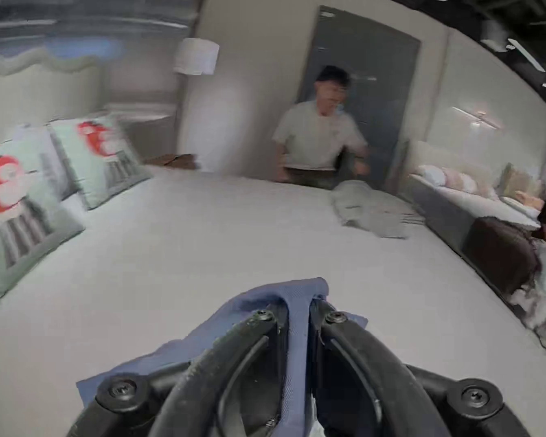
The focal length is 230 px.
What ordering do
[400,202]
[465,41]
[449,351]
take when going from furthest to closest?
[465,41]
[400,202]
[449,351]

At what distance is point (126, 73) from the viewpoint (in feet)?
4.553

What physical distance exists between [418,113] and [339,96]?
1.957m

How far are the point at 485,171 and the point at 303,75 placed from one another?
315.1 centimetres

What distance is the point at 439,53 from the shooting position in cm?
200.5

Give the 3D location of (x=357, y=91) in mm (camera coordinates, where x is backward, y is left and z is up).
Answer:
(-2381, -981, 1538)

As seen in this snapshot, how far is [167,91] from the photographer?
80.03 inches

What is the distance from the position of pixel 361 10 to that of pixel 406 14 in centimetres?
64.0

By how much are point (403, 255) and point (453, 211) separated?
156.3 centimetres

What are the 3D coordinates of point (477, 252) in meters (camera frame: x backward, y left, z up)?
(-1.332, -1.601, -0.304)

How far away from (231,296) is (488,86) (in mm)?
4312

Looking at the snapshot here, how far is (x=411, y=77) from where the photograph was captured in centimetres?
223.2

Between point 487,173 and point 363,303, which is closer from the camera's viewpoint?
point 363,303

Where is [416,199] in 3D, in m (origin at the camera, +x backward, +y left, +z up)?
(-2.344, -1.670, 0.211)

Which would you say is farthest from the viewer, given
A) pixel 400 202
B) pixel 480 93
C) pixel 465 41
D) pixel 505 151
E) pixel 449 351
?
pixel 505 151

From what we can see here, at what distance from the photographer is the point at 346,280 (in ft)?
1.936

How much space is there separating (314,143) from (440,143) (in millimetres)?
2419

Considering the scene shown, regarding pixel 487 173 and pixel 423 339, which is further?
pixel 487 173

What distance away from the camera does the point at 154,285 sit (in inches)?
18.93

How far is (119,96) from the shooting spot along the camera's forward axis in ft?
4.636

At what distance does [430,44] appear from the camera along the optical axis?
1.972 meters

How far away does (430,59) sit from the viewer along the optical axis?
2.071 meters

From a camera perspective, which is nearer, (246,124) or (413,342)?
(413,342)
